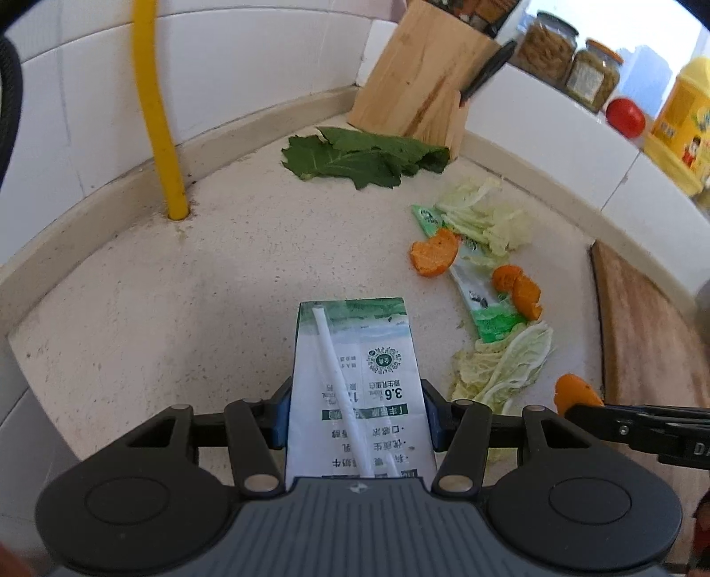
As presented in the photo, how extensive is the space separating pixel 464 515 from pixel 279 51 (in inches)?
15.96

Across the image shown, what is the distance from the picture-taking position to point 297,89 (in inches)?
13.89

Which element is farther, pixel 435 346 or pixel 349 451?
pixel 435 346

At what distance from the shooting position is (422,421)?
0.117 m

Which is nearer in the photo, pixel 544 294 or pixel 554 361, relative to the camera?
pixel 554 361

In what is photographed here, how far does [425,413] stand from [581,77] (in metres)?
0.516

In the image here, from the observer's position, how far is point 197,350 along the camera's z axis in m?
0.184

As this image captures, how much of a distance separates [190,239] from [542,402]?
29.9 cm

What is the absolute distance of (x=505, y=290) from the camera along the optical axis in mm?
264

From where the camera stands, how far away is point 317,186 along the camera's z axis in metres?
0.312

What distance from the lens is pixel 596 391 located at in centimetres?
23.4

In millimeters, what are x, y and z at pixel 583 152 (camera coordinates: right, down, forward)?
(330, -227, 364)

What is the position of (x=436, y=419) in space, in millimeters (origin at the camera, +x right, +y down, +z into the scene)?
(28, 39, 111)

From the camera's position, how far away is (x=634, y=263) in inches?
15.75

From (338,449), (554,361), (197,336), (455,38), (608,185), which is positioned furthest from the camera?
(608,185)

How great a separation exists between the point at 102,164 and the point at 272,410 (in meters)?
0.238

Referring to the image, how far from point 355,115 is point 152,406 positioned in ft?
1.408

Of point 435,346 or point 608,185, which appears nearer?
point 435,346

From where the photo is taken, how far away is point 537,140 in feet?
1.288

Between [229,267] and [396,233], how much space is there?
14.8 centimetres

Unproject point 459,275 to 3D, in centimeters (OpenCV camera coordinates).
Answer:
(8.5, -2.7, 26.7)

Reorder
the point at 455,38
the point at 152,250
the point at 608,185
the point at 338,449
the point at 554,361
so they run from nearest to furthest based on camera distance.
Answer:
the point at 338,449 < the point at 152,250 < the point at 554,361 < the point at 455,38 < the point at 608,185

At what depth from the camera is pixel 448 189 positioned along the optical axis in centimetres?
37.1
